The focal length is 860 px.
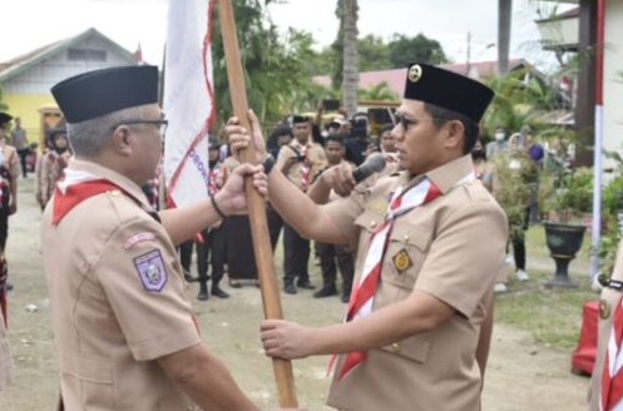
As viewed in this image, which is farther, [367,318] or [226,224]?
[226,224]

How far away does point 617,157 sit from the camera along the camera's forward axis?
48.7 feet

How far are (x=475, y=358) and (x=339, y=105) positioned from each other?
17723 mm

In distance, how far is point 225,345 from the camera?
7.91 m

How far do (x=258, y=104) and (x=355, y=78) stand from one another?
2.73m

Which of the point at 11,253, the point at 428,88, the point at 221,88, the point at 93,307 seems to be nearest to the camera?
the point at 93,307

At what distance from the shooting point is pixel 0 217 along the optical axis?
32.2 feet

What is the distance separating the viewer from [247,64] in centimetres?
1794

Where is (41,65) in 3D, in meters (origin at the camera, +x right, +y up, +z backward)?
(-13.12, 6.80, -41.29)

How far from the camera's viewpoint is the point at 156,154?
2.56m

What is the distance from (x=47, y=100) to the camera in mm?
42224

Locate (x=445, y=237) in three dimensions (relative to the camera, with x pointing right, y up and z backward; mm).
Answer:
(418, -99, -2676)

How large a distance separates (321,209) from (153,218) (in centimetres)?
98

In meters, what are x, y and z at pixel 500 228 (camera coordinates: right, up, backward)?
(0.61, -0.07, -2.75)

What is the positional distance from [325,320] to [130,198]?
22.4 ft

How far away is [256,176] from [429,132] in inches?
23.8

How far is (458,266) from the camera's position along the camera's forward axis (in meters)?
2.62

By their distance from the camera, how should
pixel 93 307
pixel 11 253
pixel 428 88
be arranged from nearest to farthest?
pixel 93 307, pixel 428 88, pixel 11 253

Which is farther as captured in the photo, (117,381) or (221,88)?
(221,88)

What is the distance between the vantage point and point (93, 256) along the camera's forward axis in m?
2.24

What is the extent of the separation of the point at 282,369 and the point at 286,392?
0.08 m

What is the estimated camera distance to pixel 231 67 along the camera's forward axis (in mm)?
2860
